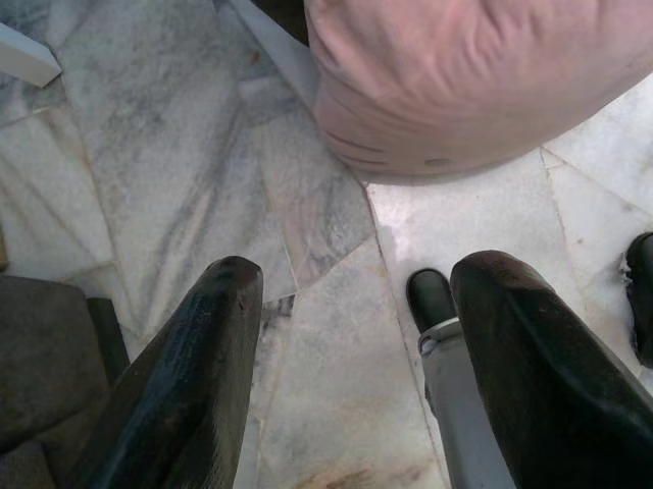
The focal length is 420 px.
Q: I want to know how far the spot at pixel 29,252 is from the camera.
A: 73.6 cm from the camera.
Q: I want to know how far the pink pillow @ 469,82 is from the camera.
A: 34.3 cm from the camera.
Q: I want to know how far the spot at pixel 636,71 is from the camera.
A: 36.4 cm from the camera.
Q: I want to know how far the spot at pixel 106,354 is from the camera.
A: 64.0 cm from the camera.
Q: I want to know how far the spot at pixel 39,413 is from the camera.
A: 47.7 cm from the camera.
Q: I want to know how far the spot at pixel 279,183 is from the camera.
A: 65.7 cm from the camera.
